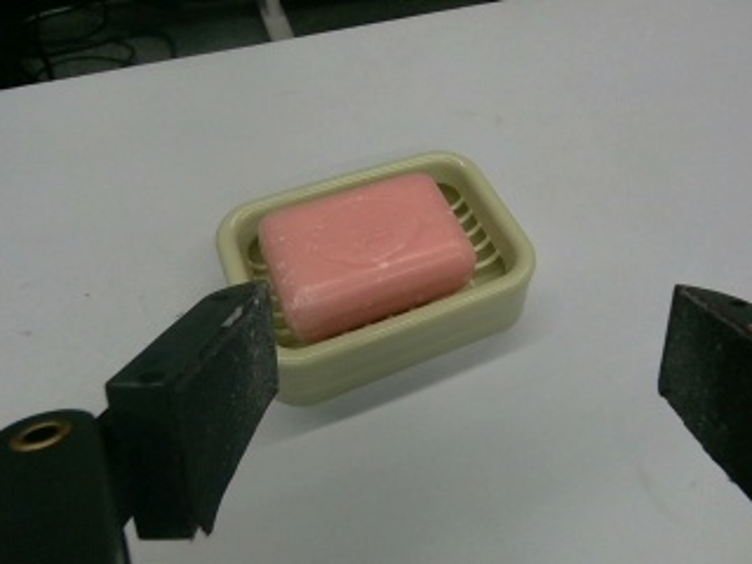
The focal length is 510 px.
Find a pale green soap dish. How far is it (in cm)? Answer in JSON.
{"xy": [325, 367], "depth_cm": 18.8}
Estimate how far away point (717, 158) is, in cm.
30.2
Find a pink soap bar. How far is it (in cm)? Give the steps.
Location: (367, 252)
Opposite edges: (348, 191), (389, 316)
Span in the image = sqrt((389 - 348)^2 + (316 - 191)^2) = 132 px
True span: about 5.4 cm
Distance from the camera = focal length * true span / span in the image = 510 * 5.4 / 132 = 20.9 cm
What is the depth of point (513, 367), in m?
0.220
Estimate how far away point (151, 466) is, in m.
0.066
